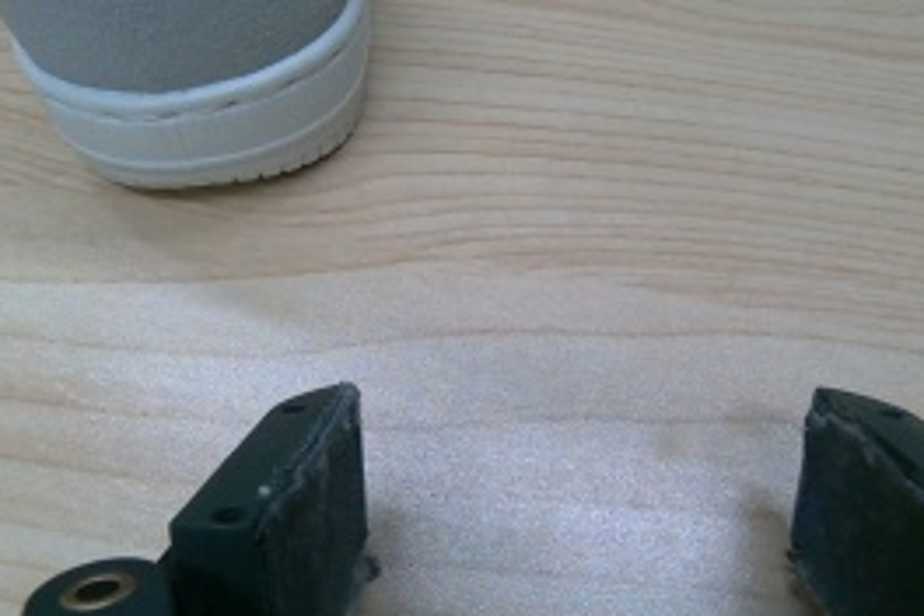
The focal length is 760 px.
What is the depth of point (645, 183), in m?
0.141
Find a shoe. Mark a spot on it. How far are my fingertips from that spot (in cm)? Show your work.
Where the fingertips would meet: at (580, 460), depth ≈ 11.2 cm
Shoe: at (197, 92), depth ≈ 11.9 cm
Forward = object depth − fingertip depth = 11.9 − 11.2 = 0.7 cm
Right of the fingertips ≈ -6.0 cm
Down from the fingertips ≈ -5.7 cm
Total distance = √(forward² + right² + down²) = √(0.7² + (-6.0)² + (-5.7)²) = 8.3 cm
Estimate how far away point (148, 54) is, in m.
0.113
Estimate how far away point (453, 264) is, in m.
0.131
